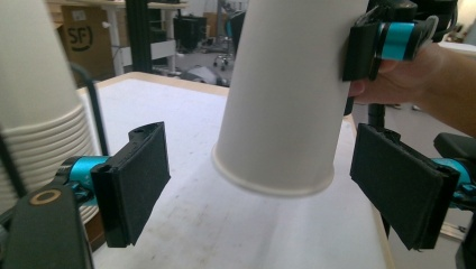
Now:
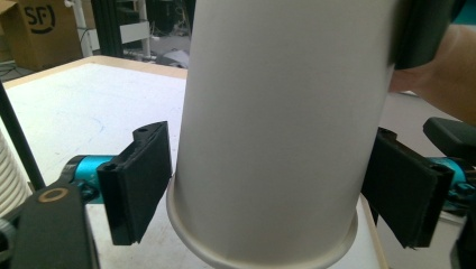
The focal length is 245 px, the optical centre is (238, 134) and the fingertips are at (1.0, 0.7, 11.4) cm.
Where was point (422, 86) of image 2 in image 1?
[418, 100]
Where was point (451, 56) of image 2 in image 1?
[440, 75]
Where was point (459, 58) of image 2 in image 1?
[448, 77]
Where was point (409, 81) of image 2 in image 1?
[404, 94]
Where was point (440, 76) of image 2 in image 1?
[433, 92]
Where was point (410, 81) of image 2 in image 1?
[405, 94]
